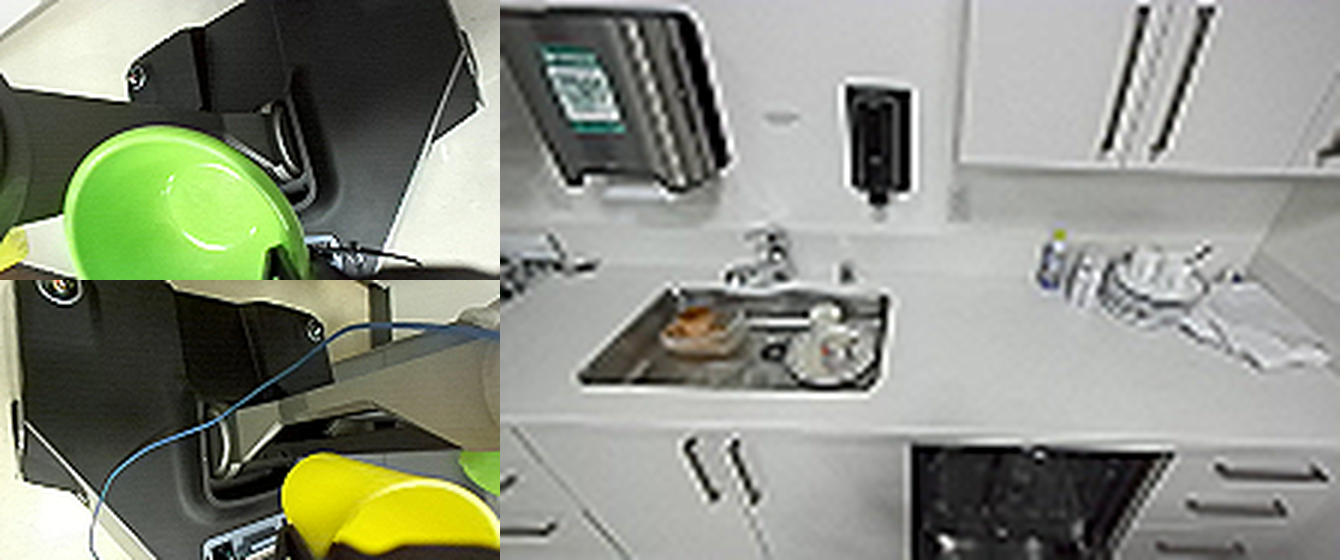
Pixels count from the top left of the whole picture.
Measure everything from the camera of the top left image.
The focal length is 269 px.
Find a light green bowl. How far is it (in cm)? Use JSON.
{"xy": [185, 203], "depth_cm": 18.1}
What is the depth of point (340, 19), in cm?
40.9
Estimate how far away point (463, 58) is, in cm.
33.3
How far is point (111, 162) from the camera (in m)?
0.148
